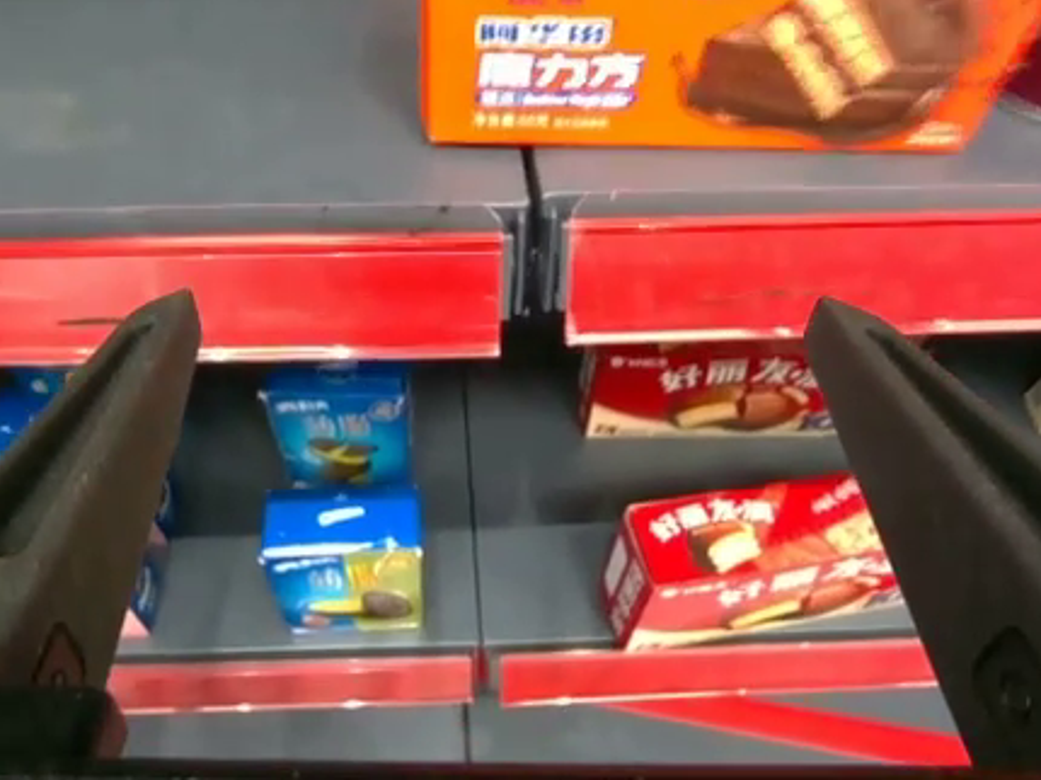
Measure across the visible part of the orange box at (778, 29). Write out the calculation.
True size ≈ 17.3 cm
Opposite edges: (424, 29), (1037, 29)
Size in pixels = 1037 - 424 = 613 px
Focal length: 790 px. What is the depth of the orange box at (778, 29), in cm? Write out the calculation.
Depth = focal length · true size / size in pixels = 790 · 17.3 / 613 = 22.3 cm
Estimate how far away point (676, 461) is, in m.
0.643
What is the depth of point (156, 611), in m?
0.564
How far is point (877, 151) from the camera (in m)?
0.254
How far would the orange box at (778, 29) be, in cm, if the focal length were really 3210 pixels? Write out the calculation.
Depth = focal length · true size / size in pixels = 3210 · 17.3 / 613 = 90.6 cm
